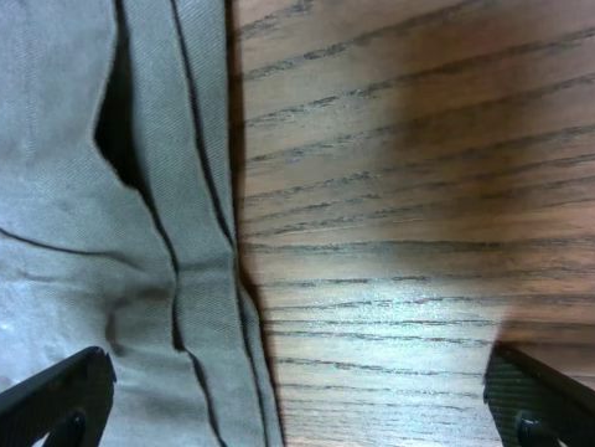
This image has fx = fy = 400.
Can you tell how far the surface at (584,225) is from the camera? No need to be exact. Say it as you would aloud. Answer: Eight centimetres.
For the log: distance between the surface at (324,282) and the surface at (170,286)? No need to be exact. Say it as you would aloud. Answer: Four centimetres.
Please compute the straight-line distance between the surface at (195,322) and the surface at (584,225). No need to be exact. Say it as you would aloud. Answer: Nine centimetres.
